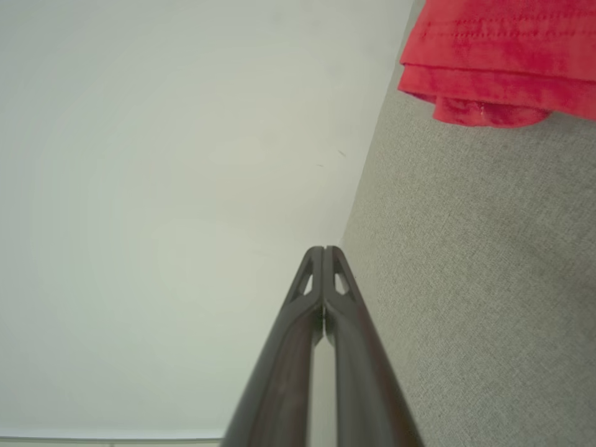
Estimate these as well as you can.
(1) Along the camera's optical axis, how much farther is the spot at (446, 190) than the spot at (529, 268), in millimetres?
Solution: About 74 millimeters
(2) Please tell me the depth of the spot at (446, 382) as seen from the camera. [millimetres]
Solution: About 188 millimeters
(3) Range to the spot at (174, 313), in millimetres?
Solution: About 705 millimeters
